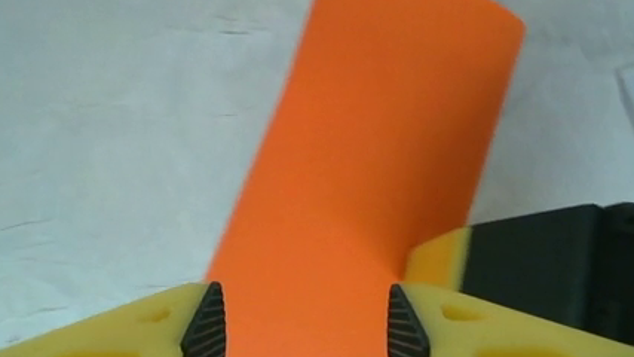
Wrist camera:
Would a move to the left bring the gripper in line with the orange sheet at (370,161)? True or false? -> False.
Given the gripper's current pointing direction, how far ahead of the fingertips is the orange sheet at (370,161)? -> 0.12 m.
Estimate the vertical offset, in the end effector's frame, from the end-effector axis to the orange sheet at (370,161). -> 0.05 m down.
